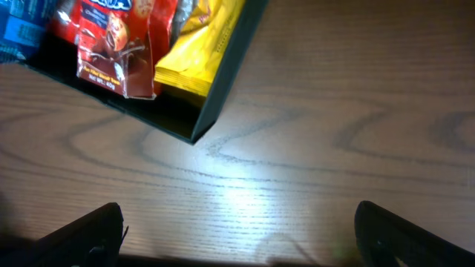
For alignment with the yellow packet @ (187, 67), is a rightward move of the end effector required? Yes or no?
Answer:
No
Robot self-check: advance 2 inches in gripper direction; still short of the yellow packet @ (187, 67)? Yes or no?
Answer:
Yes
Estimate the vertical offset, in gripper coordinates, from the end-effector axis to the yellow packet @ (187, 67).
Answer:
Up by 1.5 inches
